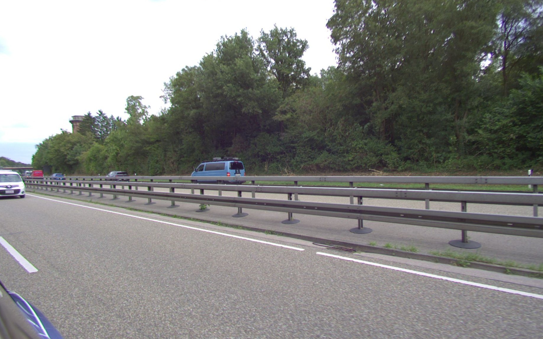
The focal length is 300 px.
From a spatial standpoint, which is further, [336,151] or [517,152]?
[336,151]

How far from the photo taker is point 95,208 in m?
13.4

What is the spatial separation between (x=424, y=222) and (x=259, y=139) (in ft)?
100

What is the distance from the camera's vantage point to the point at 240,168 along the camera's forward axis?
802 inches

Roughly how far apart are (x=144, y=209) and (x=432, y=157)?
2032cm

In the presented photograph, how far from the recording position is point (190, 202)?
10423 mm

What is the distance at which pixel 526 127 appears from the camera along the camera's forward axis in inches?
727

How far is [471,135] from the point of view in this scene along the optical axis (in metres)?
22.7

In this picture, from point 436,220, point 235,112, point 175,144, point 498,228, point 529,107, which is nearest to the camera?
point 498,228

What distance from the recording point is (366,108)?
2625cm

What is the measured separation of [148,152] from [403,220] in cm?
4848

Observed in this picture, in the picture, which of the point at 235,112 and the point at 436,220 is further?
the point at 235,112

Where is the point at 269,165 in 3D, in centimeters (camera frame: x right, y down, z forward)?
(-26, -40, 3314)

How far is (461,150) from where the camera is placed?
70.0 feet

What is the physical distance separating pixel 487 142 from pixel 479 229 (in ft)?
60.4

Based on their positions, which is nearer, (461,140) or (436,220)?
(436,220)

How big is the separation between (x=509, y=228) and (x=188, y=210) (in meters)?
9.42

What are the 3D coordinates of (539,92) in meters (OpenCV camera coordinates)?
(16.08, -4.50, 17.84)

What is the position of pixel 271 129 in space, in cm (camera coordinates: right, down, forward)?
(0, -464, 3511)

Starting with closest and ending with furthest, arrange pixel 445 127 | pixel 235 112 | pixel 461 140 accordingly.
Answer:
pixel 461 140 → pixel 445 127 → pixel 235 112

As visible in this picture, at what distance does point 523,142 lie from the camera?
1846 cm

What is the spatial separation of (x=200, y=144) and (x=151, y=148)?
14723 mm

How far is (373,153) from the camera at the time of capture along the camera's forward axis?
24.9 metres
